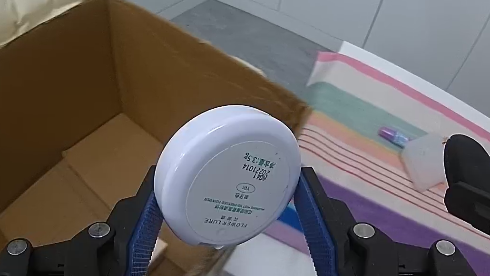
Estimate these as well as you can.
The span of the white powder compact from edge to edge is 5.3 cm.
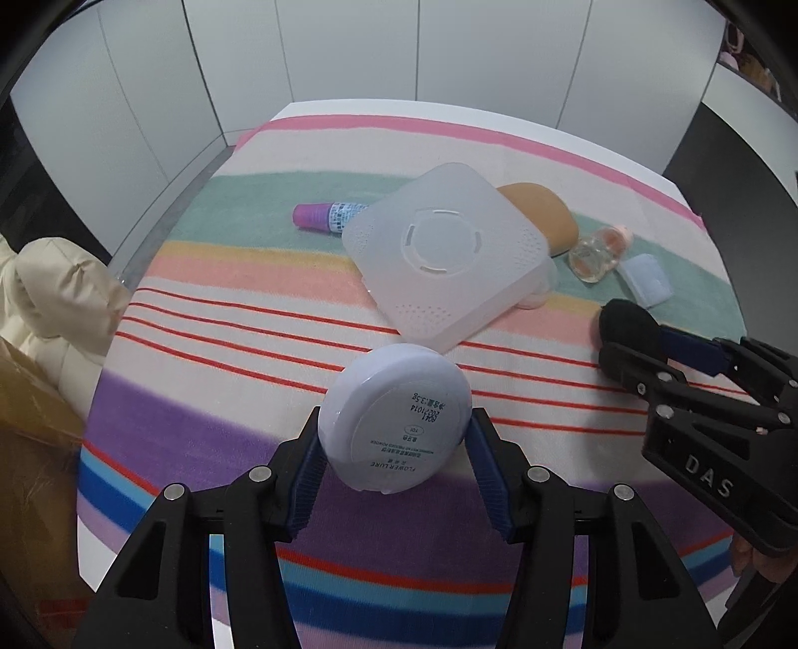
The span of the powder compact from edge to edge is 5.3 cm.
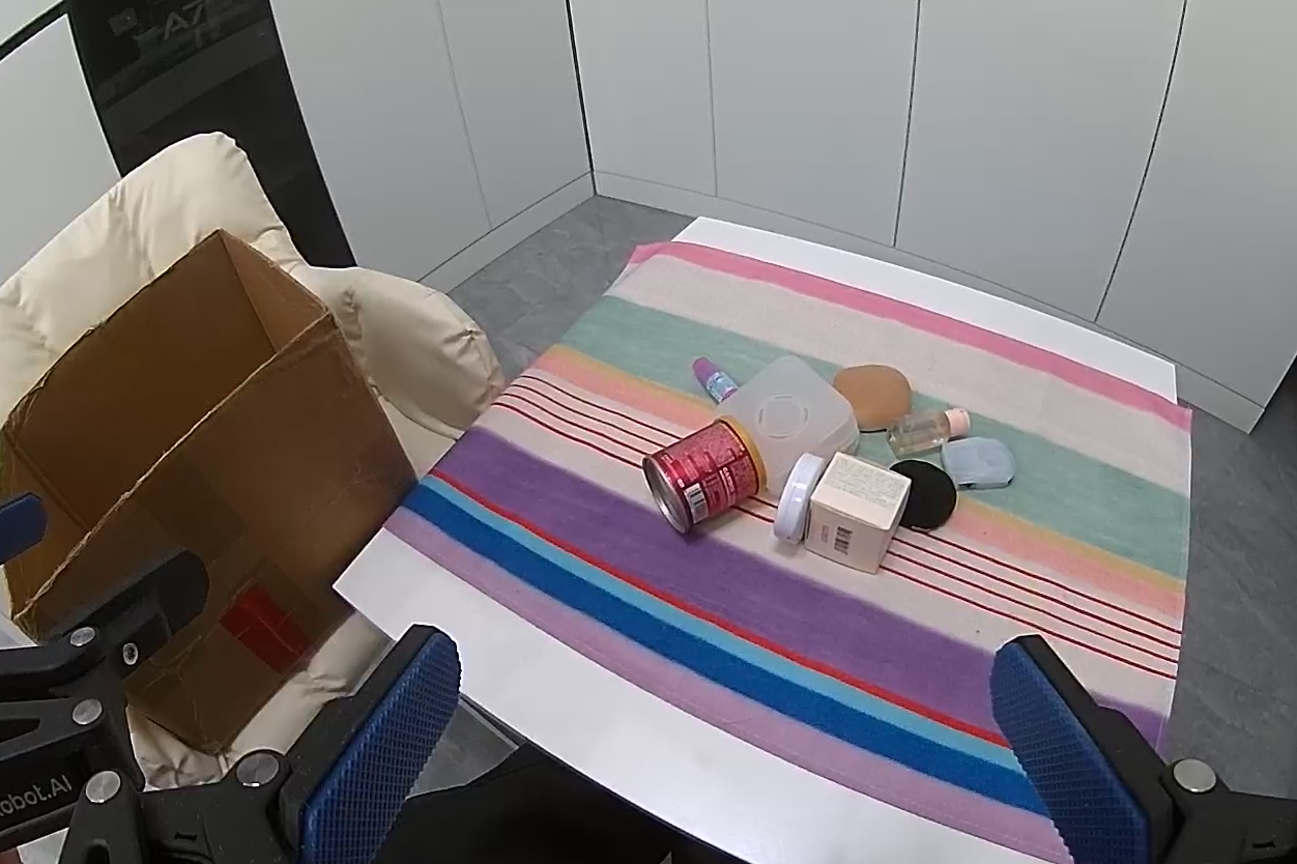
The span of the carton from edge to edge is 5.4 cm.
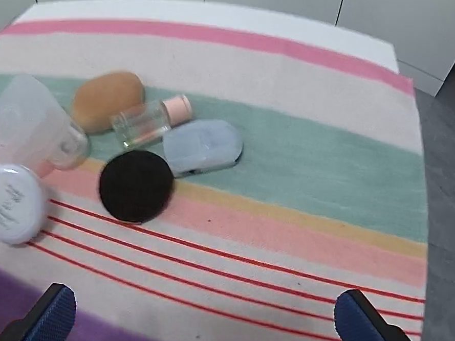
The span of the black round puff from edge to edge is 5.3 cm.
